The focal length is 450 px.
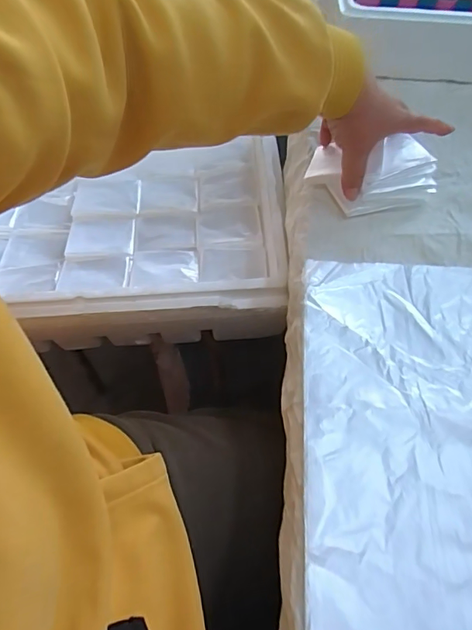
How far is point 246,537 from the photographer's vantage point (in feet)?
2.74

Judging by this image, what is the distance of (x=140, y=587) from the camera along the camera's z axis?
0.34 metres

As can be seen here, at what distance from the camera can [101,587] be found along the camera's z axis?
0.25 m

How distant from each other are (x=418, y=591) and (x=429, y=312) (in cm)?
21.5

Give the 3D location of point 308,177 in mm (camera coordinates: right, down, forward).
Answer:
(79, -153, 473)

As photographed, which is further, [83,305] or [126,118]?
[83,305]

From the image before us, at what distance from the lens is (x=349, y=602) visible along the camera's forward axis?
1.061ft

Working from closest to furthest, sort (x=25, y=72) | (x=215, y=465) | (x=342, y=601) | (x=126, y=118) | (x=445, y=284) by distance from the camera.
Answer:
1. (x=25, y=72)
2. (x=126, y=118)
3. (x=342, y=601)
4. (x=445, y=284)
5. (x=215, y=465)

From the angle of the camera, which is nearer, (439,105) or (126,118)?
(126,118)

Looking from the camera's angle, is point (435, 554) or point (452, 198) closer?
point (435, 554)

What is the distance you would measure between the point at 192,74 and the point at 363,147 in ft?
0.64

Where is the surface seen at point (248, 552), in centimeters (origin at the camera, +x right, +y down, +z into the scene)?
(2.2, 39.9, 82.3)

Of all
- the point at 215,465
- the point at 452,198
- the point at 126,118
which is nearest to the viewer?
the point at 126,118

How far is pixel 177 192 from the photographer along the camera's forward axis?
0.63 m

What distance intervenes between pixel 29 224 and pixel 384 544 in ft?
1.84

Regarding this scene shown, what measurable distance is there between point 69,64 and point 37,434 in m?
0.18

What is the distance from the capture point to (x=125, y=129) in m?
0.29

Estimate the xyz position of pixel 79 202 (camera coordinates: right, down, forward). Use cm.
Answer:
(-21.7, -15.9, 61.2)

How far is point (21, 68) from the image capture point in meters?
0.19

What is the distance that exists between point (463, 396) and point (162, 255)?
0.38 meters

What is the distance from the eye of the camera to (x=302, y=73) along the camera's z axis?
299 millimetres

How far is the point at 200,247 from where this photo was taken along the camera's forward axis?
1.910 ft

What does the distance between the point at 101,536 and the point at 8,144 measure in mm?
204
